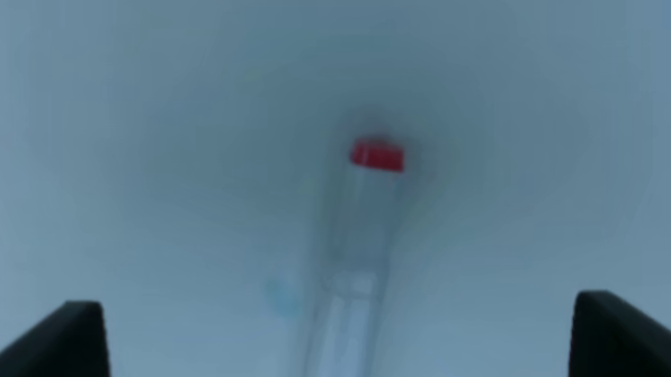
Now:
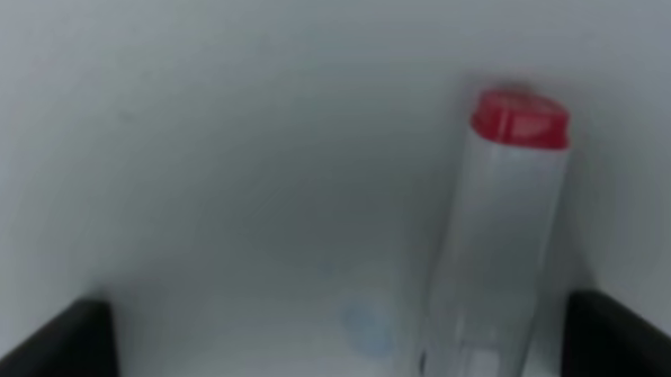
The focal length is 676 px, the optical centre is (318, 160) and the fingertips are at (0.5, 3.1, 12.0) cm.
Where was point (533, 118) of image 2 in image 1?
[382, 152]
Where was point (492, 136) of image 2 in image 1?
[359, 163]
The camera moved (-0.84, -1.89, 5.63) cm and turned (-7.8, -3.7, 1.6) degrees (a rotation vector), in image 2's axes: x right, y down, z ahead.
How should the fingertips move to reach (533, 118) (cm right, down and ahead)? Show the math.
Same point in image 1: (382, 152)
Lens distortion: small
Without the rotation = (382, 152) rotated by (7.8, 3.7, -1.6) degrees = (426, 56)
Disparity in x = 426 − 533 = -107 px
Pixels from centre = 426 − 318 = 108 px
Depth = (focal length × move right − pixels from centre × move ahead) / disparity = (676 × (-0.84) − 108 × 5.63) / (-107) = (-567.84 − 608.04) / (-107) = -1175.88 / (-107) = 11.0 cm
Right of the camera = (x − centre x) × depth / focal length = (533 − 318) × 11.0 / 676 = 3.5 cm
Down from the camera = (y − centre y) × depth / focal length = (118 − 160) × 11.0 / 676 = -0.7 cm
From the fingertips = (right, down, depth) − fingertips = (3.5, -0.7, 11.0) − (0.5, 3.1, 12.0) = (3.0, -3.8, -1.0) cm
If I closed now, would that point be between the fingertips? no
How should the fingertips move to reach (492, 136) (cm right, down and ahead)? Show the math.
Same point in image 1: (359, 163)
Lens distortion: small
Without the rotation = (359, 163) rotated by (7.8, 3.7, -1.6) degrees = (402, 68)
Disparity in x = 402 − 492 = -90 px
Pixels from centre = 402 − 318 = 84 px
Depth = (focal length × move right − pixels from centre × move ahead) / disparity = (676 × (-0.84) − 84 × 5.63) / (-90) = (-567.84 − 472.92) / (-90) = -1040.76 / (-90) = 11.6 cm
Right of the camera = (x − centre x) × depth / focal length = (492 − 318) × 11.6 / 676 = 3.0 cm
Down from the camera = (y − centre y) × depth / focal length = (136 − 160) × 11.6 / 676 = -0.4 cm
From the fingertips = (right, down, depth) − fingertips = (3.0, -0.4, 11.6) − (0.5, 3.1, 12.0) = (2.5, -3.5, -0.4) cm
If I closed now, would that point be between the fingertips? no
